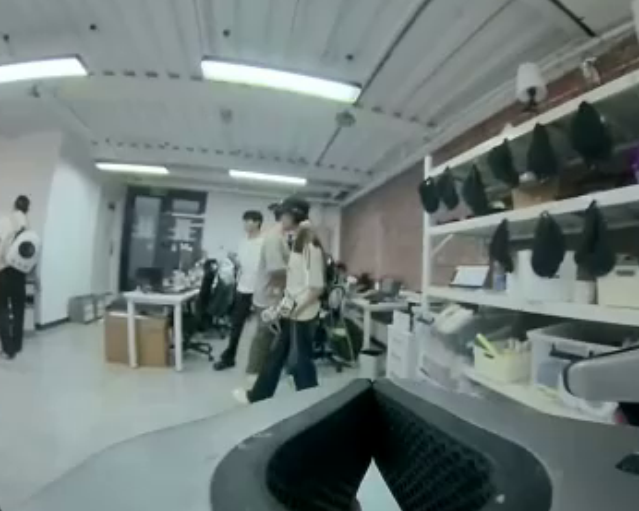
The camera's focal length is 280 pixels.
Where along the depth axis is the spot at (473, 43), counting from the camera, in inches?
62.3
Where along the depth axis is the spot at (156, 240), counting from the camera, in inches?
198.3
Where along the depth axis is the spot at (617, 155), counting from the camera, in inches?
37.4
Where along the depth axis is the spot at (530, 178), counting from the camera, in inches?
41.3
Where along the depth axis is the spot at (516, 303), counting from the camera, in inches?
41.7
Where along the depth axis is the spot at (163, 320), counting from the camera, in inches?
106.6
